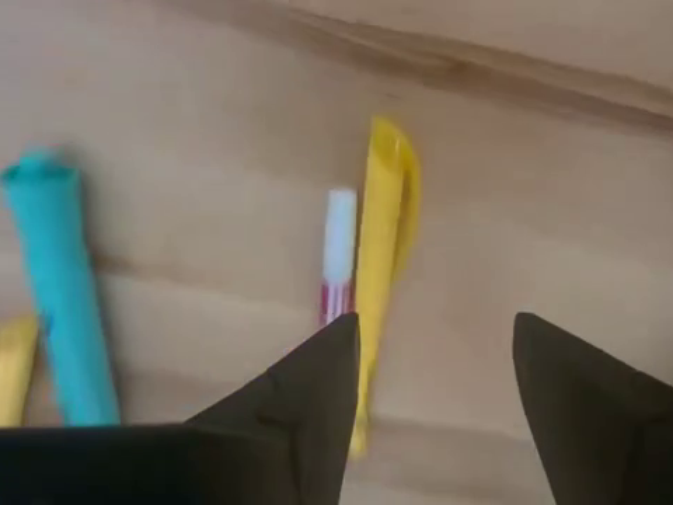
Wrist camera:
### If you sort the yellow marker at (x=383, y=240) and the teal marker at (x=59, y=281) by x ascending, which is at index 0, the teal marker at (x=59, y=281) or the yellow marker at (x=383, y=240)?
The teal marker.

### In the camera view, does sliding the yellow marker at (x=383, y=240) toward the teal marker at (x=59, y=281) mean moving it left or right?
Left.

